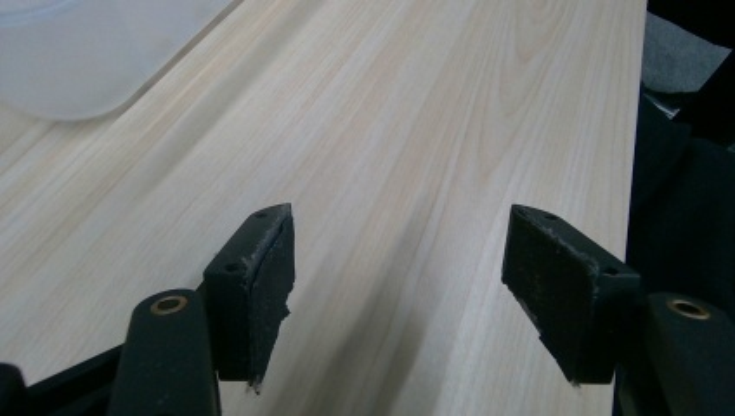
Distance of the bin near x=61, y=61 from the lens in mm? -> 103 millimetres
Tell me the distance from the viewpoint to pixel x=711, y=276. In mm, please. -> 228 millimetres
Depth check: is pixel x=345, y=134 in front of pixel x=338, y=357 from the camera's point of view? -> nope
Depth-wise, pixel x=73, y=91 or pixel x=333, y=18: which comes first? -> pixel x=73, y=91
